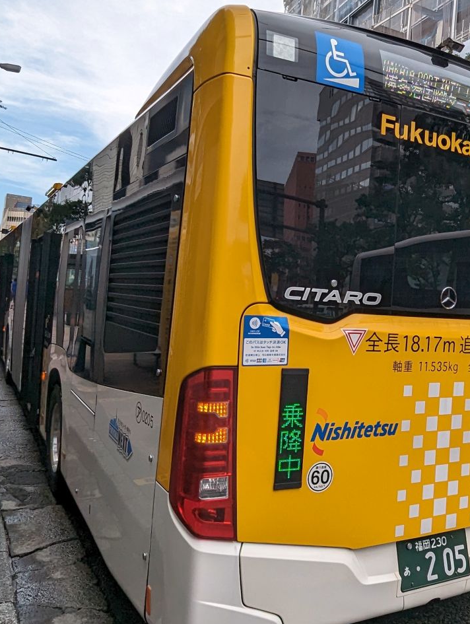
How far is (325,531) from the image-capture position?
7.85 feet

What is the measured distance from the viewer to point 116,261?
3.29 meters

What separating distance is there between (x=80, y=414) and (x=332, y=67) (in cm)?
264

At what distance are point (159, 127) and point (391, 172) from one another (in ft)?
3.56

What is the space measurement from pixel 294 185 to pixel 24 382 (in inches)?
248

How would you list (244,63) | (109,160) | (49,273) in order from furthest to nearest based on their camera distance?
(49,273)
(109,160)
(244,63)

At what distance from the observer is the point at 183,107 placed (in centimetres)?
247

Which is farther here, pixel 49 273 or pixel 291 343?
pixel 49 273

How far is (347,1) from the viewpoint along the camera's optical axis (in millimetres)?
44326

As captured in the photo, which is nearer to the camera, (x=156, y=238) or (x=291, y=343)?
(x=291, y=343)

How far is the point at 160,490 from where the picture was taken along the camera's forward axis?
7.92 feet

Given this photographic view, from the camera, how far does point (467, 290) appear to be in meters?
2.66

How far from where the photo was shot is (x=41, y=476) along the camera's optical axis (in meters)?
5.69

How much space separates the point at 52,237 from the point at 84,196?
1.45m

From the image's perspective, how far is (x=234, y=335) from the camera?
2167mm

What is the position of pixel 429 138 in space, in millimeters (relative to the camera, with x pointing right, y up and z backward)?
(843, 753, -2537)

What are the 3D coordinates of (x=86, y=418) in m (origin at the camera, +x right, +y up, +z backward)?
(-0.88, -0.63, -3.75)

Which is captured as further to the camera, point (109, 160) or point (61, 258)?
point (61, 258)

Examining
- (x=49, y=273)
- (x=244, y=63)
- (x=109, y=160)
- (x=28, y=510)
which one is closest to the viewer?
(x=244, y=63)

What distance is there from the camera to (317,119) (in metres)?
2.31

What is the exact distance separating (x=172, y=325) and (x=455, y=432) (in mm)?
1352

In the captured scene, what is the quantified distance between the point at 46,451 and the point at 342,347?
4064mm

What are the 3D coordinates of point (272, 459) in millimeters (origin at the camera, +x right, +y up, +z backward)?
(145, -544, -2275)
